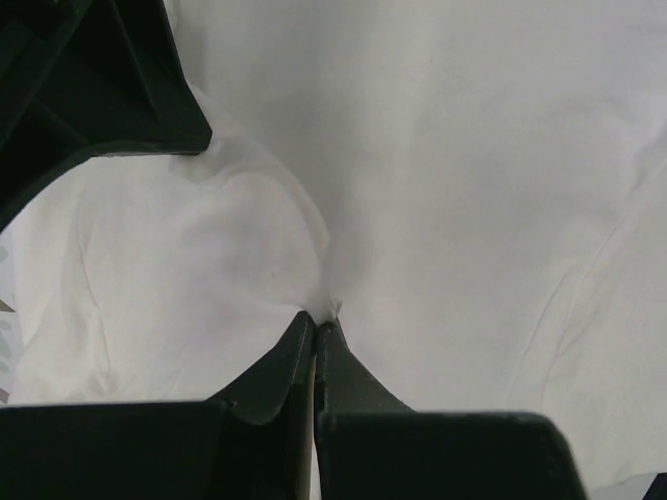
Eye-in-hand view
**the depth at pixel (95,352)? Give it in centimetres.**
The distance from the camera to pixel (95,352) is 25.5 cm.

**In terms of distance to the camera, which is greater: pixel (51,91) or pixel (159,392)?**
Comparing pixel (159,392) and pixel (51,91), the more distant object is pixel (159,392).

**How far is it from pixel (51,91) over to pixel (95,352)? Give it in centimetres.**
Taking depth into account, pixel (51,91) and pixel (95,352) are 20.3 cm apart.

